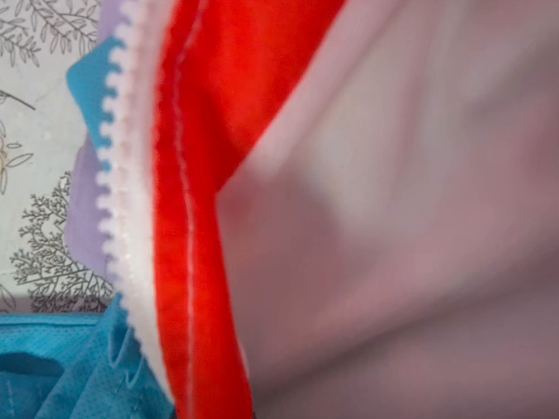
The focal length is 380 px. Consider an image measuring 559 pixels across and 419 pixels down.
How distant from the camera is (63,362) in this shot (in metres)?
0.12

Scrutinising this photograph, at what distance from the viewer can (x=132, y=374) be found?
0.369 ft

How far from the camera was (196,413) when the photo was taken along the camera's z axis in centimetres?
6.7

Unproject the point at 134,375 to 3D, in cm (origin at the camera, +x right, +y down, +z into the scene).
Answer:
(-4.5, 4.8, 11.3)

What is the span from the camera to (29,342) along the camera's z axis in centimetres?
11.4

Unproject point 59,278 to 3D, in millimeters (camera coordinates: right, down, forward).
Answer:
(-77, 23, 122)

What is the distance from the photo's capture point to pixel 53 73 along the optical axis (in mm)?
124

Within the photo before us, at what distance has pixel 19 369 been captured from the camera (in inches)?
4.37

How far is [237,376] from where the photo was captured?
75 millimetres

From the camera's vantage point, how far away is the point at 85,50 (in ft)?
0.41

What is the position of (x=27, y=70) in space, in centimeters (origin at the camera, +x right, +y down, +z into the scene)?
(-9.3, -4.8, 12.3)

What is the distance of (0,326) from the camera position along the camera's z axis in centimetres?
11.3
